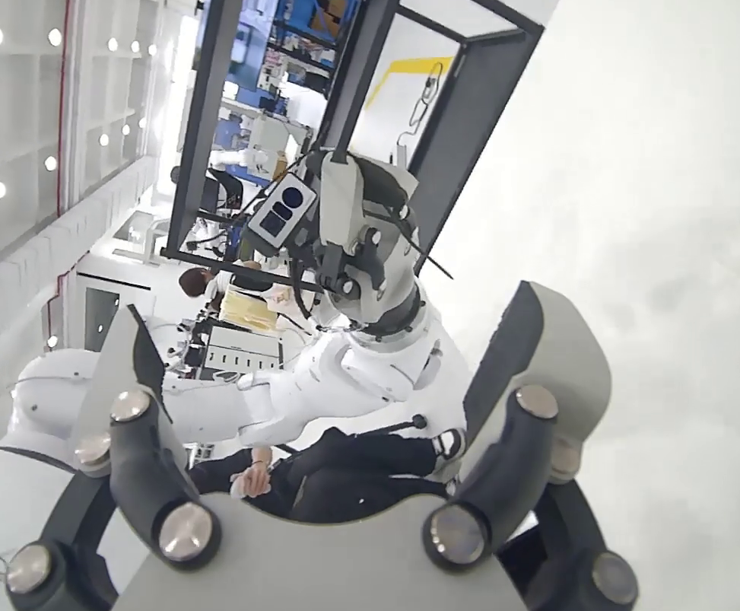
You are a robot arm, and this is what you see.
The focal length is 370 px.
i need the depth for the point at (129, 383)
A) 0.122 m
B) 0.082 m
B) 0.082 m
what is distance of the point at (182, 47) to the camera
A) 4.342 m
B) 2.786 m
A) 4.342 m
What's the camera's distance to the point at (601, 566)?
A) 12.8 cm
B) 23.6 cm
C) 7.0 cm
C) 7.0 cm
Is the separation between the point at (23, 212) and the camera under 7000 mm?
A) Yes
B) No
A) Yes
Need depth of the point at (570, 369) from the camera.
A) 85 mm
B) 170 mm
A) 85 mm
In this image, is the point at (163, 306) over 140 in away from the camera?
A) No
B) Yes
B) Yes
